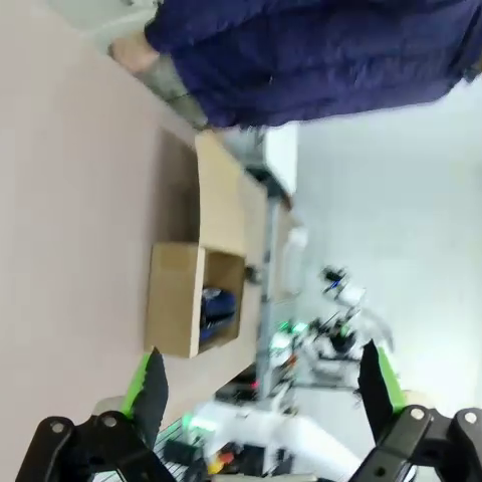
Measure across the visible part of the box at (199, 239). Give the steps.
True size ≈ 38.0 cm
Endpoints: (191, 356), (208, 132)
Size in the image = √((208 - 191)² + (356 - 132)²) = 225 px
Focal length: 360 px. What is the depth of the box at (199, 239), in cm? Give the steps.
Distance = focal length × true size / size in the image = 360 × 38.0 / 225 = 60.8 cm
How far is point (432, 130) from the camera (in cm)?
256.5
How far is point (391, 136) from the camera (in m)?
2.953
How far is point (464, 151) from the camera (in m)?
2.719
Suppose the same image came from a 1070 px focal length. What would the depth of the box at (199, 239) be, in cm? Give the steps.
Distance = focal length × true size / size in the image = 1070 × 38.0 / 225 = 180.7 cm
